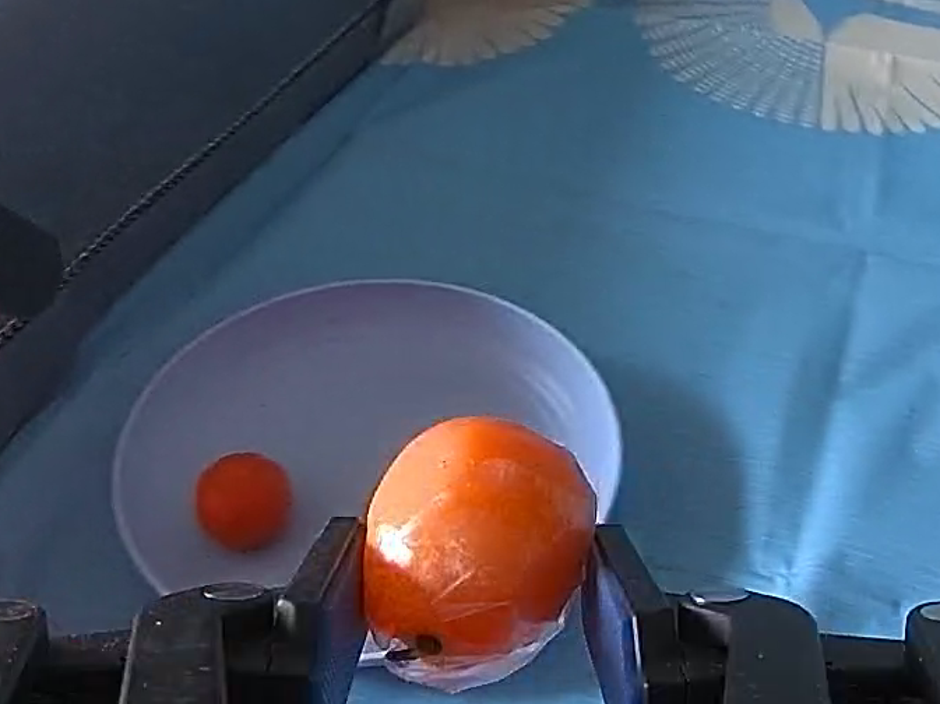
Depth to the orange fruit @ (483, 516), please. Tell me briefly.
=> Estimated at 12.7 cm.
Tell me how wide the orange fruit @ (483, 516) is. Tell me briefly.
=> It measures about 2.8 cm.
